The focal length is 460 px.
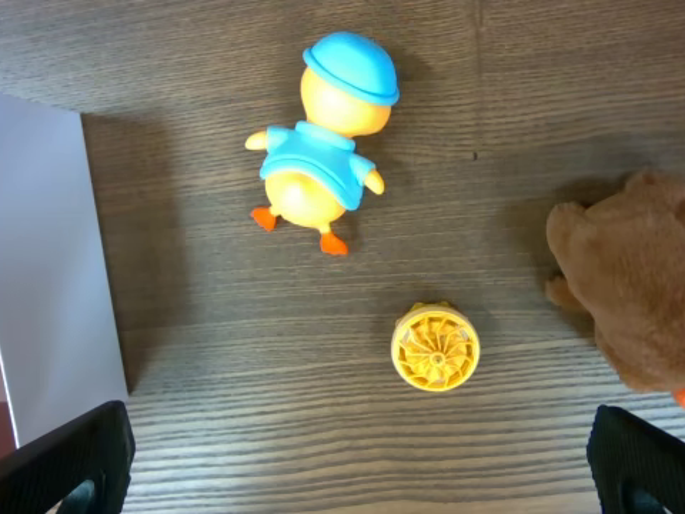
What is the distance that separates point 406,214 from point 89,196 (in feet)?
0.651

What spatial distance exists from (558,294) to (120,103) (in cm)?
29.3

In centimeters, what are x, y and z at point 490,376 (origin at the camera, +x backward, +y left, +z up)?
(-29.1, -9.4, -7.6)

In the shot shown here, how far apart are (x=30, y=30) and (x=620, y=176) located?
0.369 meters

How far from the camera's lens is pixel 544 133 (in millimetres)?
267

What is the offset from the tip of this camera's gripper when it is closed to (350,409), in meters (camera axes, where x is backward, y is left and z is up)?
(-0.210, -0.001, -0.065)

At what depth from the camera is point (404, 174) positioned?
10.99 inches

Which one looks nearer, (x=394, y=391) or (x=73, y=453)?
(x=73, y=453)

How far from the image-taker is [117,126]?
294 millimetres

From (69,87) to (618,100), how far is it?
1.091 ft

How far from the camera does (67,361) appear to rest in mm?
261

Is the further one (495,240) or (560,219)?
(495,240)

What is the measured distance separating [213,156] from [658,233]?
0.800 ft

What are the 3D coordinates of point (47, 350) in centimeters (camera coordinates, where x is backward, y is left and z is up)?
(-24.7, 15.3, -4.9)

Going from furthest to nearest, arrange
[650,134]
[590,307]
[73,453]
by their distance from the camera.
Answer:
[650,134]
[590,307]
[73,453]

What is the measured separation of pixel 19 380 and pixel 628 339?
11.53 inches

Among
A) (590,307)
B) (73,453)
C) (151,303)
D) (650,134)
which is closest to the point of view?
(73,453)

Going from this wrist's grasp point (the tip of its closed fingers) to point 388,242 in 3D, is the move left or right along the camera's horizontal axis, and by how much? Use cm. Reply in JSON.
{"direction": "right", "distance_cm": 2.5}

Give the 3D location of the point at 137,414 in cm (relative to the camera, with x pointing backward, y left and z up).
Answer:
(-32.2, 14.0, -10.8)

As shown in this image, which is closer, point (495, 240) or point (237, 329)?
point (495, 240)

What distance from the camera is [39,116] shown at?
0.859 ft

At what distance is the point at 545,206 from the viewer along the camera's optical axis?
27.2cm

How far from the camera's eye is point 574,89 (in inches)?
10.29

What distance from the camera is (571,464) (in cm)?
29.3

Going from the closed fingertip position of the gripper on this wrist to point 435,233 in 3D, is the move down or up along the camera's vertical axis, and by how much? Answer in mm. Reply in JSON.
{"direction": "up", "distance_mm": 49}

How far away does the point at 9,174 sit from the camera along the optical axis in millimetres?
235

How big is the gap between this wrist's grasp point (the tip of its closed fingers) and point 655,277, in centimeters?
16.8
